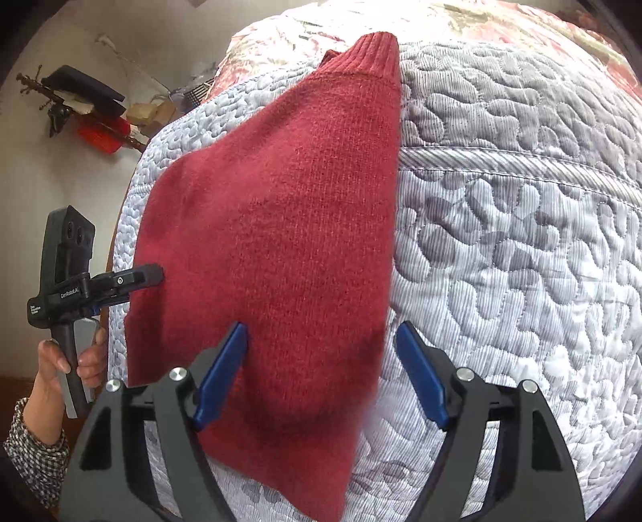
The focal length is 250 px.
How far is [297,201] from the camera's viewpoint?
129mm

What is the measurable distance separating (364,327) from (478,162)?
0.452 ft

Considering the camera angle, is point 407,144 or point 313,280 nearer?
point 313,280

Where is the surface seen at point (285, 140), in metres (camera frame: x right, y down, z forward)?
(-0.025, -0.083, 0.149)

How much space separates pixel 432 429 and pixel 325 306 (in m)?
0.13

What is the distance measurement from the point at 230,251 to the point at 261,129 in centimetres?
10.0

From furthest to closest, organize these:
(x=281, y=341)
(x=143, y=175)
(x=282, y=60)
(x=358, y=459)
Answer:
(x=282, y=60), (x=143, y=175), (x=358, y=459), (x=281, y=341)

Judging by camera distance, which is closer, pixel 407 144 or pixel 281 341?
pixel 281 341

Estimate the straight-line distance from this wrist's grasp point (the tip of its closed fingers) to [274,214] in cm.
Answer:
7.0

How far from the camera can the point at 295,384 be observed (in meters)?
0.12

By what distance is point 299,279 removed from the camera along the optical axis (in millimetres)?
126

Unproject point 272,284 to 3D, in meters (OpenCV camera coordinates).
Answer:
(-0.026, 0.010, 0.128)

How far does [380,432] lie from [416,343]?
0.358 feet

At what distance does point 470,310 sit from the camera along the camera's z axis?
0.476 ft

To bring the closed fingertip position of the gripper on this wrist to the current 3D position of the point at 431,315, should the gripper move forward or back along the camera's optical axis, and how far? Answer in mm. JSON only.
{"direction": "forward", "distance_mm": 28}

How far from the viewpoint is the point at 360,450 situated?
0.509ft

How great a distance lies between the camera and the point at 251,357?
0.13 metres

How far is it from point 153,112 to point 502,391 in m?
2.34

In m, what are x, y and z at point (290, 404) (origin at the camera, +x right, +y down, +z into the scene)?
(-0.017, 0.076, 0.118)

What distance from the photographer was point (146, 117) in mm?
1329

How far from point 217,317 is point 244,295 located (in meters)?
0.03

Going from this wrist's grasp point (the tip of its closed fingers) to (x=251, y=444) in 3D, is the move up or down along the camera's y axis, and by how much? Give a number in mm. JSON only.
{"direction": "down", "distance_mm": 83}

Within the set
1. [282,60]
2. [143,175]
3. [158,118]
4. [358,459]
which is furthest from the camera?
[158,118]

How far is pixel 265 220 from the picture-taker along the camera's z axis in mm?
133

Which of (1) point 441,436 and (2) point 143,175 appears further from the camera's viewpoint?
(2) point 143,175

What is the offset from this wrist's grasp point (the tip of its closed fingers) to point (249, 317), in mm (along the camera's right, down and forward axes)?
(-42, -7, 1)

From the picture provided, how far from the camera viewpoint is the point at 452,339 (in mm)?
148
